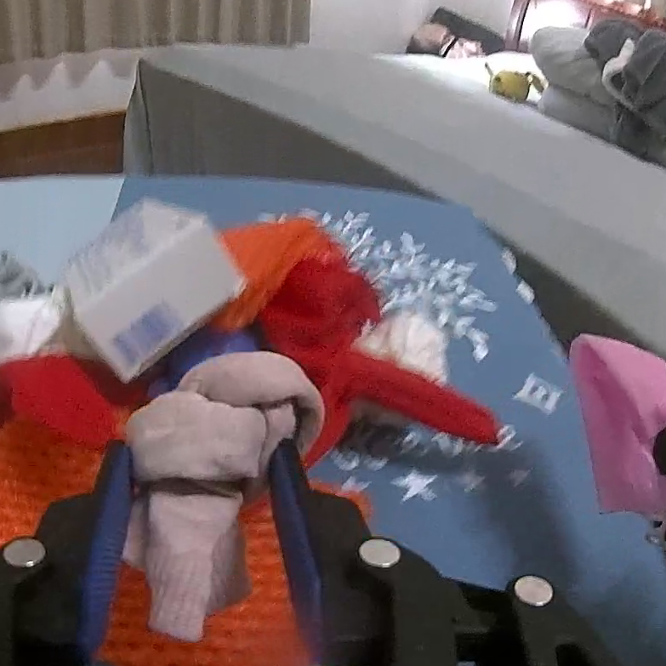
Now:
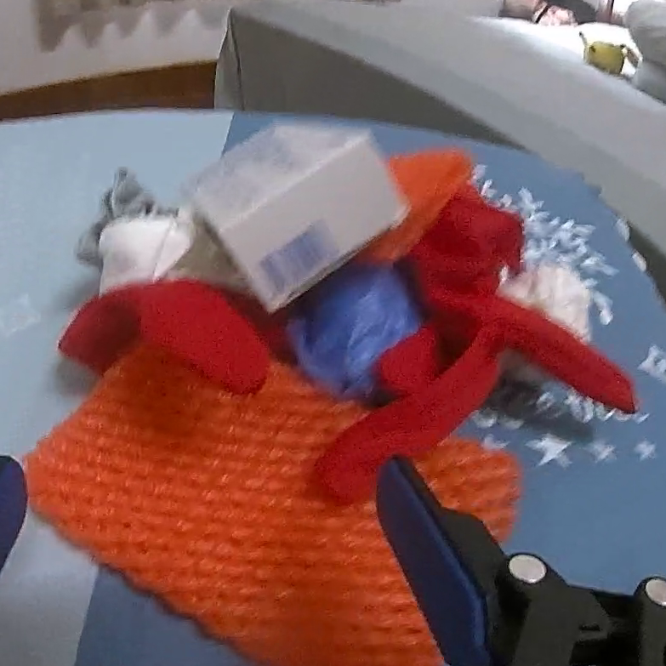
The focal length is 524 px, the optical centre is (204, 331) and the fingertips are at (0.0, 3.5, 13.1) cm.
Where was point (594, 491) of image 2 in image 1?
[461, 520]
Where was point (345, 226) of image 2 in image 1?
[187, 303]
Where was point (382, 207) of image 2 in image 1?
[221, 283]
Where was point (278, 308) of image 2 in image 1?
[133, 377]
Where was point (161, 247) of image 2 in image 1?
[33, 326]
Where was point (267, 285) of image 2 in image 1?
[120, 359]
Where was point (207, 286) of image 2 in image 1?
[73, 359]
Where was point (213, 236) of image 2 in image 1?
[74, 315]
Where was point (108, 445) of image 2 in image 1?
out of view
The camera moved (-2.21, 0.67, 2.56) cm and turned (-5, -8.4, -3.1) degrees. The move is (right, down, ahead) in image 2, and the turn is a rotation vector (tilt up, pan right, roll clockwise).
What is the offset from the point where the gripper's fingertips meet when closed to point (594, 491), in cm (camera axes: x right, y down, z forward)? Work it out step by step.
Same point in image 1: (461, 520)
Lens distortion: too large to triangulate
Depth by eye ≈ 16.1 cm
Right of the camera ≈ 15.8 cm
Down from the camera ≈ 6.5 cm
From the fingertips = (right, down, depth) - fingertips = (15.8, 6.5, 16.1) - (0.0, 3.5, 13.1) = (15.8, 3.0, 3.0) cm
Between the fingers? no
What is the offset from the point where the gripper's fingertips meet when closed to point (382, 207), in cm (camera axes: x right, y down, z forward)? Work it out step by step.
Same point in image 1: (221, 283)
Lens distortion: too large to triangulate
Depth by eye ≈ 15.5 cm
Right of the camera ≈ 5.6 cm
Down from the camera ≈ -3.9 cm
From the fingertips = (right, down, depth) - fingertips = (5.6, -3.9, 15.5) - (0.0, 3.5, 13.1) = (5.6, -7.4, 2.4) cm
Between the fingers? no
